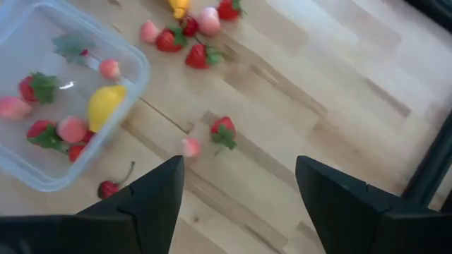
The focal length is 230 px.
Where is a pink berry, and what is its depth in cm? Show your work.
Pixel: (109, 66)
Opposite edges: (99, 69), (119, 69)
Size in pixels = 119 − 99 = 20 px
Physical size ≈ 2.4 cm
Distance from the camera = focal length × physical size ÷ size in pixels = 230 × 2.4 ÷ 20 = 27.6 cm
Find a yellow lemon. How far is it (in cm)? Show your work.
Pixel: (107, 98)
Opposite edges: (89, 121), (118, 85)
Size in pixels = √((118 − 89)² + (121 − 85)²) = 46 px
Physical size ≈ 5.3 cm
Distance from the camera = focal length × physical size ÷ size in pixels = 230 × 5.3 ÷ 46 = 26.5 cm
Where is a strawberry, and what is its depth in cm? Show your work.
Pixel: (171, 41)
Opposite edges: (156, 39), (186, 39)
Size in pixels = 186 − 156 = 30 px
Physical size ≈ 3.8 cm
Distance from the camera = focal length × physical size ÷ size in pixels = 230 × 3.8 ÷ 30 = 29.1 cm
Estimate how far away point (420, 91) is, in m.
0.331
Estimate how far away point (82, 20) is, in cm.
25.1
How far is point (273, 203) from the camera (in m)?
0.297
